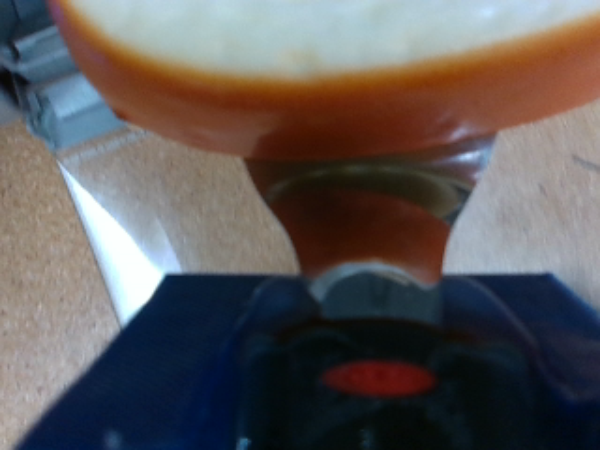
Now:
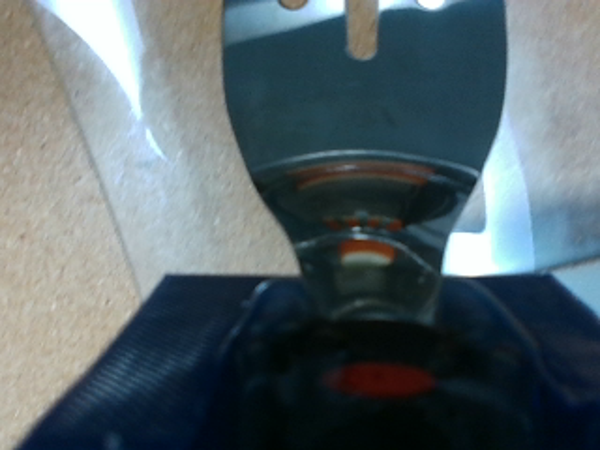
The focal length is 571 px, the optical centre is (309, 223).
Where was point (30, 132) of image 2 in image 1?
[50, 282]
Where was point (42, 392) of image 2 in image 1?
out of view
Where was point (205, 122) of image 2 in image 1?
[204, 255]
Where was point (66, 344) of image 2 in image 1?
out of view
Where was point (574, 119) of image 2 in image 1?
[523, 215]
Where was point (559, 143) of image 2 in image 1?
[515, 237]
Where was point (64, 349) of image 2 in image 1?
out of view
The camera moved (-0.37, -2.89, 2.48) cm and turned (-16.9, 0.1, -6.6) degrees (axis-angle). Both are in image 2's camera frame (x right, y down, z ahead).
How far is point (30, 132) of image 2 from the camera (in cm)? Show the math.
Match in image 1: (50, 282)
Lens distortion: small
Corrected for the turn = (50, 282) rotated by (16.9, -0.1, 6.6) degrees = (48, 81)
Shift in y = 81 - 132 = -51 px
Pixels from centre = 81 - 223 = -142 px
Depth = (focal length · move down - pixels from centre · move ahead) / shift = (571 · (-2.89) - (-142) · 2.48) / (-51) = (-1650.19 - (-352.16)) / (-51) = -1298.03 / (-51) = 25.5 cm
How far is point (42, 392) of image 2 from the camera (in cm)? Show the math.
Match in image 1: out of view, so can't triangulate
Depth by eye ≈ 27.3 cm
